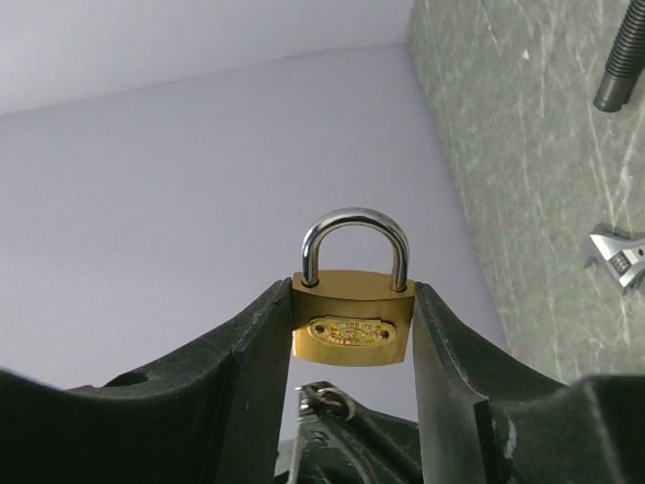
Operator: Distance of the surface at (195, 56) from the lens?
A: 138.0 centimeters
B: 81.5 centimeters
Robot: B
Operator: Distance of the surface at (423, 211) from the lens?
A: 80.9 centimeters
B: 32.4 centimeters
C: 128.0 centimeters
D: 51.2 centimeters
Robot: A
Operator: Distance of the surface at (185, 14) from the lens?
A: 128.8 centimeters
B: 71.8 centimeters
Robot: B
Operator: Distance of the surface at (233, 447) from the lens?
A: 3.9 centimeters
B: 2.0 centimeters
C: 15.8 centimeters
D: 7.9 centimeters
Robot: D
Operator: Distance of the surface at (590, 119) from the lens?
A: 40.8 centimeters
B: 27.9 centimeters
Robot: A
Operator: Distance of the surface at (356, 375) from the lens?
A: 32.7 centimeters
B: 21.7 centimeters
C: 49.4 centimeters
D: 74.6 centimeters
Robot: D
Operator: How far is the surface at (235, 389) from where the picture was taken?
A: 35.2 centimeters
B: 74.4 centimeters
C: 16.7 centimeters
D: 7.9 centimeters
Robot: D
